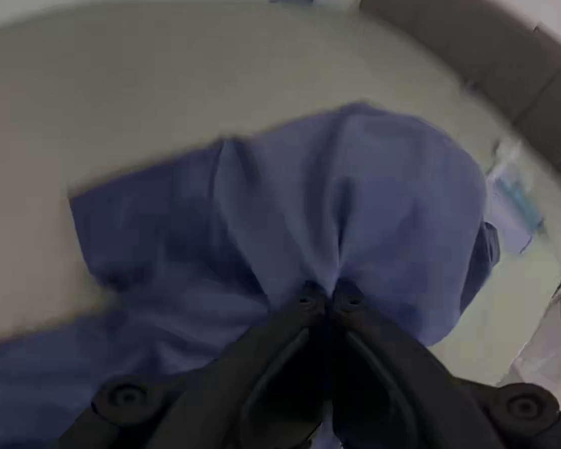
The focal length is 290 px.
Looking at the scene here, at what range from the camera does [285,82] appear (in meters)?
0.477

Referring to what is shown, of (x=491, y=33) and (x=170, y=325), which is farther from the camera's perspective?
(x=491, y=33)

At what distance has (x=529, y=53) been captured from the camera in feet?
1.373

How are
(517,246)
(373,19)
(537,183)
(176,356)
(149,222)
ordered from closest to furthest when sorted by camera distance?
(176,356) < (149,222) < (517,246) < (537,183) < (373,19)

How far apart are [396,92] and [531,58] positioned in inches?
15.40

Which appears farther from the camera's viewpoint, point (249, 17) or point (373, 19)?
point (373, 19)

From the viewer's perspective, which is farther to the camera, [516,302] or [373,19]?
[373,19]

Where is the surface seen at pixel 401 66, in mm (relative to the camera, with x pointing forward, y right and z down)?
(614, 310, -410)

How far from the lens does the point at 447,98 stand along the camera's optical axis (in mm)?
564

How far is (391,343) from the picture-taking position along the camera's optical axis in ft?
0.239

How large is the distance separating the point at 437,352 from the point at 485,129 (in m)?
0.554

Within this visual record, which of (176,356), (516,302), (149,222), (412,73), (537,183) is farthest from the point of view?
(412,73)

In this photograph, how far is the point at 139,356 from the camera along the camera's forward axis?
209 millimetres

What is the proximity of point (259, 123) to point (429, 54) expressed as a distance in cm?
66.5

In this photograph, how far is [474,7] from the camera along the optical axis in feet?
1.616

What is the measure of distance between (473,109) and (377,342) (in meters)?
0.741

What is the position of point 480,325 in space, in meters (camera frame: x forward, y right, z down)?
(0.298, 0.247, 0.146)

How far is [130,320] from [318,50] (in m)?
0.647

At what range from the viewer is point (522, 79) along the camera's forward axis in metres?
0.464

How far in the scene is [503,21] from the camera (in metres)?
0.442

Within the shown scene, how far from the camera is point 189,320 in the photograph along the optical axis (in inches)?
9.02

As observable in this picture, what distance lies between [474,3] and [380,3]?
0.386m

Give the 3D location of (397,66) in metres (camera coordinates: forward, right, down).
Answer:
(0.611, 0.296, -0.405)
